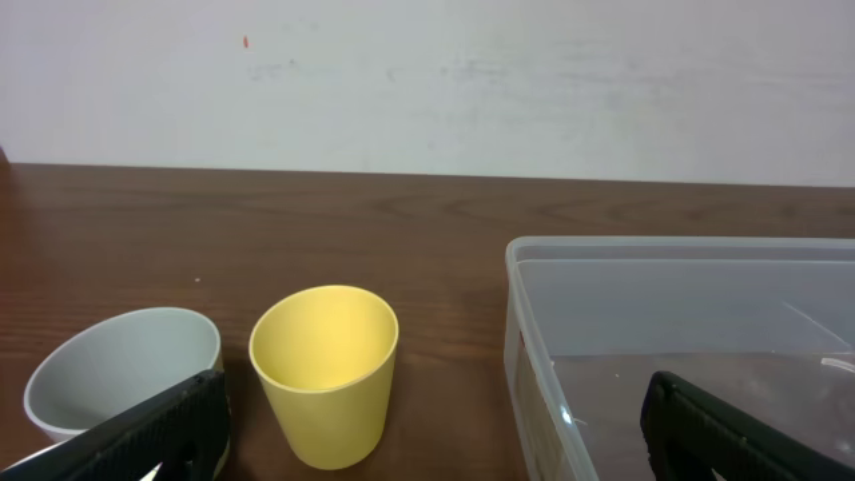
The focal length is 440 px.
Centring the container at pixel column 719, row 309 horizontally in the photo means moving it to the left.
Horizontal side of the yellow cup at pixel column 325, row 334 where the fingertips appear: right
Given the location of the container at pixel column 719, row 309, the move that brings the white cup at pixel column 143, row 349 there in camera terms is 14.6 inches right, 0.4 inches up and 3.1 inches forward.
